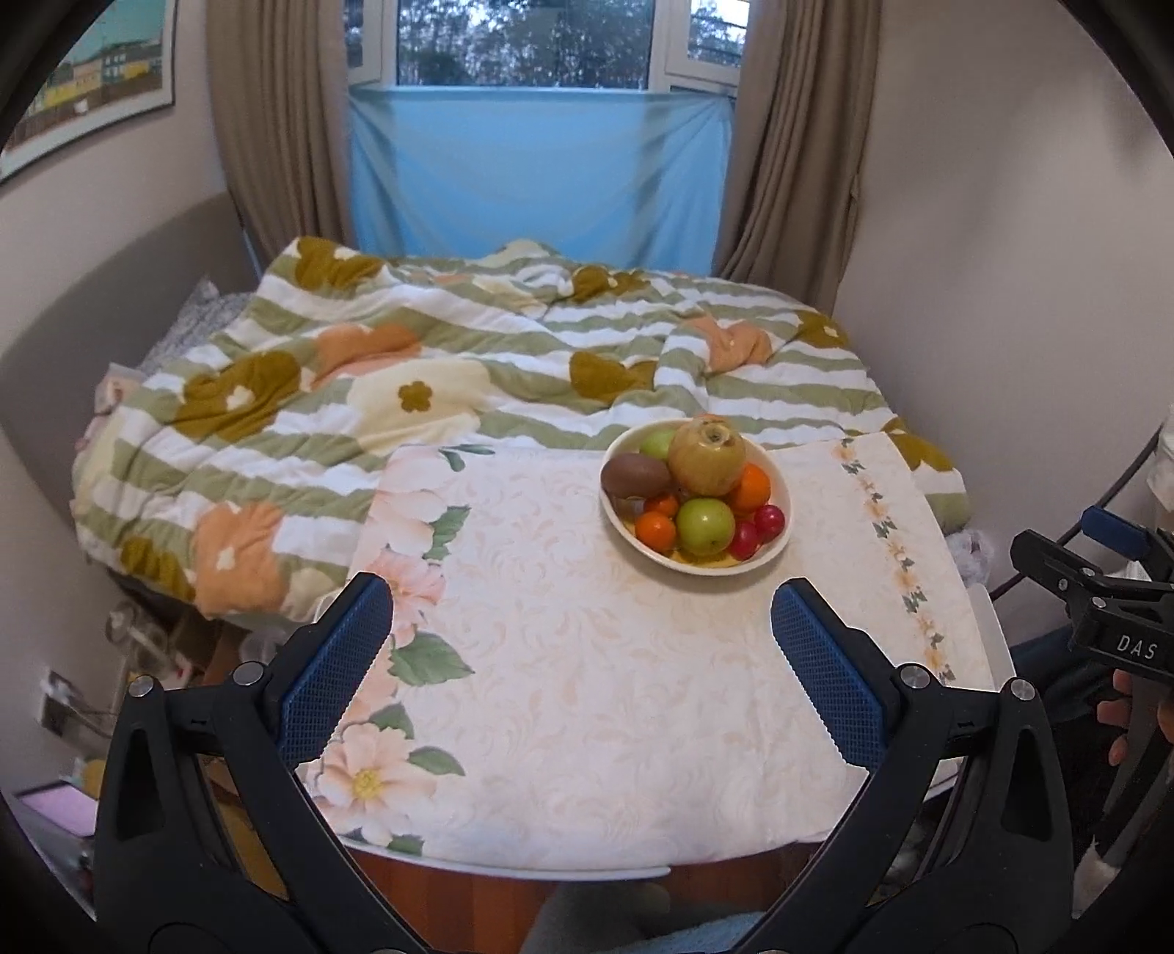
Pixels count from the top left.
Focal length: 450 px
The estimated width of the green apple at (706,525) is 5 cm.
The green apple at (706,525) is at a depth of 38 cm.
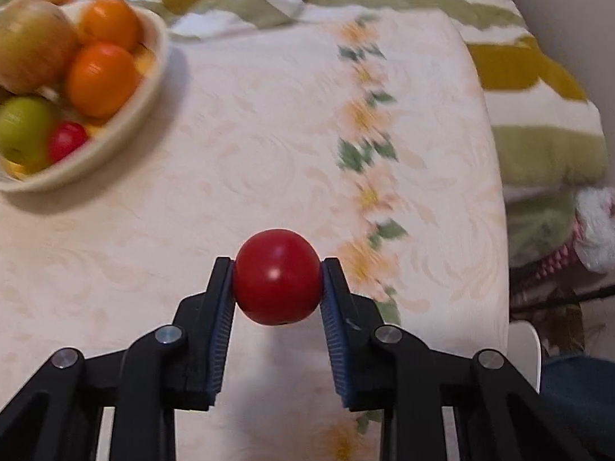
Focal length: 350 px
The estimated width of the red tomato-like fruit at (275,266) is 3 cm.
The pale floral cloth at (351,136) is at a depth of 22 cm.
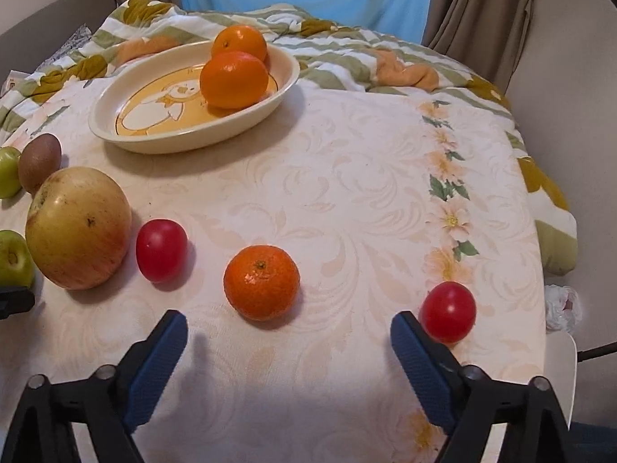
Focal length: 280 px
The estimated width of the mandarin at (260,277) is 4 cm.
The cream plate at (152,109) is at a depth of 23 cm.
